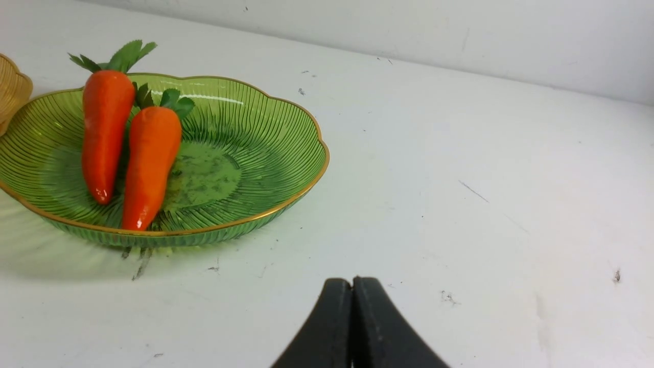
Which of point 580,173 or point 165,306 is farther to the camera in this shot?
point 580,173

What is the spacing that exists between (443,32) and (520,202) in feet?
1.23

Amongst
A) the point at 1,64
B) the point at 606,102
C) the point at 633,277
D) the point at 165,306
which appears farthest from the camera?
the point at 606,102

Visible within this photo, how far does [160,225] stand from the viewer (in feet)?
1.12

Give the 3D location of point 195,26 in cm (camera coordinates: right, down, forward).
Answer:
(-21.9, -25.7, 72.2)

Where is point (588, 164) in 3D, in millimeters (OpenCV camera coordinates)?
(289, -31, 534)

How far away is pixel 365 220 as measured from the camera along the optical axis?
38.6cm

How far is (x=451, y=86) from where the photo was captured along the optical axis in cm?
68.3

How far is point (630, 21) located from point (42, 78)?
773mm

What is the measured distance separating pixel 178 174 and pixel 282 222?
0.341ft

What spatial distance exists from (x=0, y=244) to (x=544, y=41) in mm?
720

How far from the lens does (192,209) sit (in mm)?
362

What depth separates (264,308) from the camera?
29.5cm

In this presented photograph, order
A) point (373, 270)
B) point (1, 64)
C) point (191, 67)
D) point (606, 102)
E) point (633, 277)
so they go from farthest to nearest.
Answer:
point (606, 102) > point (191, 67) > point (1, 64) > point (633, 277) > point (373, 270)

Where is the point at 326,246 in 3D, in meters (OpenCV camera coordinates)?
(-0.008, 0.041, 0.352)

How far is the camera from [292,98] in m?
0.56

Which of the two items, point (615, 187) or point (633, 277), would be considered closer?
point (633, 277)

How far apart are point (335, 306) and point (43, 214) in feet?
0.82

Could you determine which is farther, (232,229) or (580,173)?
(580,173)

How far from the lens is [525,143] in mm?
557

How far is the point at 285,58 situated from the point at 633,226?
0.48 meters

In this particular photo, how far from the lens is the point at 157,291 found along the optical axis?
292mm

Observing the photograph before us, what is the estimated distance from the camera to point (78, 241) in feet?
1.04
